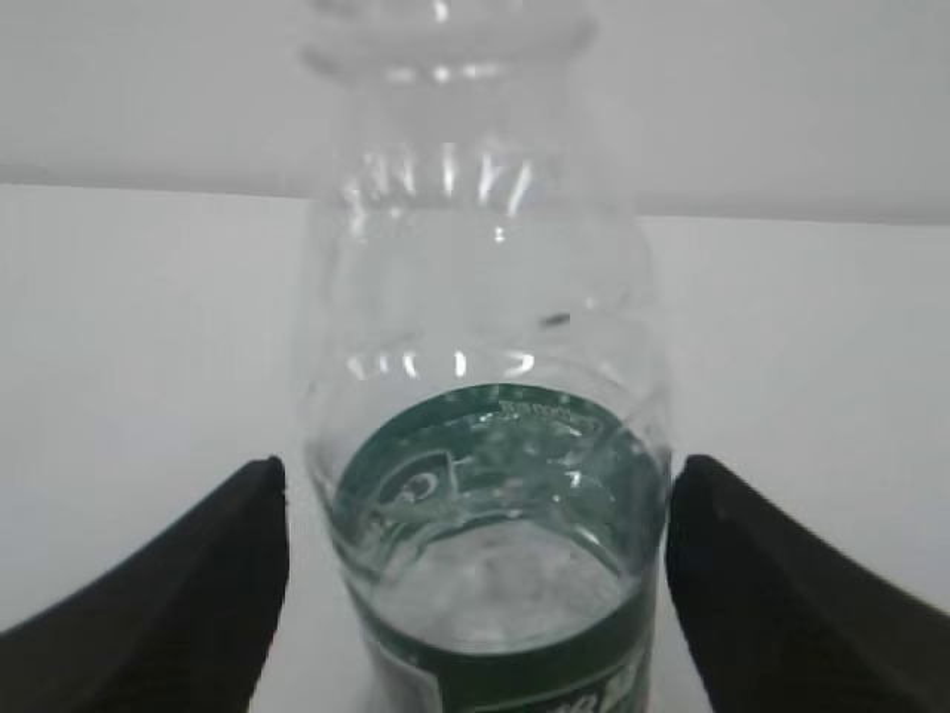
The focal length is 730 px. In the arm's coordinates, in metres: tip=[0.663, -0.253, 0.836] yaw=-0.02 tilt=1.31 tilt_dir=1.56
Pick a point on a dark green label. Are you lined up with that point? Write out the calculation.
Dark green label: pixel (490, 655)
Where the gripper would land if lowered vertically: below the picture
Offset right in the picture ≈ 0.002 m
Offset up in the picture ≈ -0.024 m, ignoring height (the point only appears above the landing spot because of the viewpoint)
Picture right, in the arm's axes = (cos(yaw), sin(yaw)) = (cos(-0.02), sin(-0.02)) = (1.000, -0.020)
Picture up, in the arm's axes = (-sin(yaw), cos(yaw)) = (0.020, 1.000)
Move = offset right × picture right + offset up × picture up = 0.002 × (1.000, -0.020) + (-0.024) × (0.020, 1.000) = (0.002, -0.024) m
Target = tip + move = (0.663, -0.253) + (0.002, -0.024) = (0.665, -0.277) m
Length of the move = √(0.002² + (-0.024)²) = 0.024 m
Lined up (within 0.02 m)? 0.024 ≥ 0.02, so no
